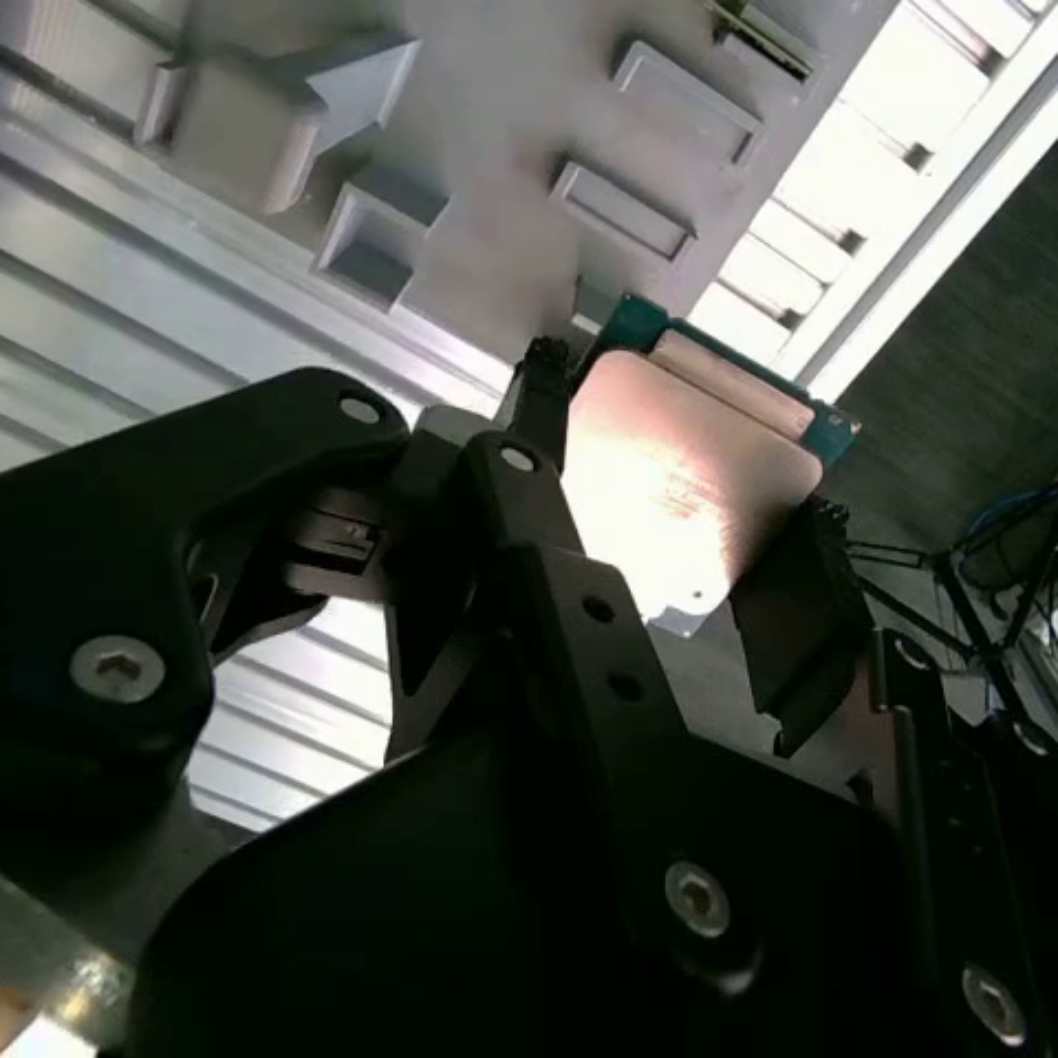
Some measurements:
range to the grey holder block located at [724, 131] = 0.321 meters.
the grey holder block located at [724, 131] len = 0.057 meters.
